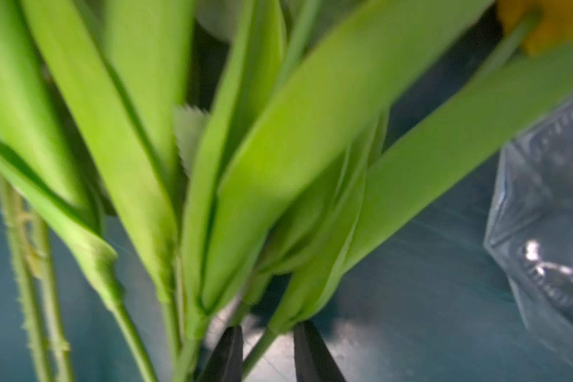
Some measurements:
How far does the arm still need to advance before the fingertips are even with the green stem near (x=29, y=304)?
1.9 centimetres
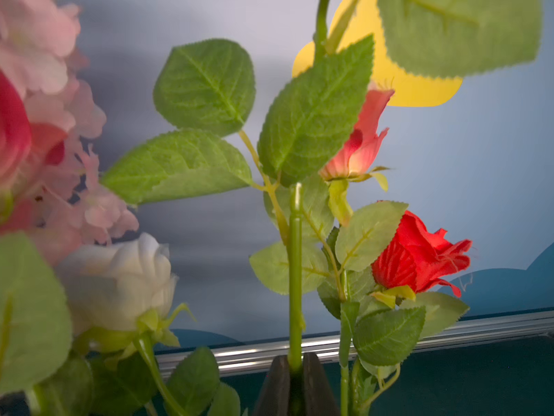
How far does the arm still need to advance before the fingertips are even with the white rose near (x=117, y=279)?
3.3 centimetres
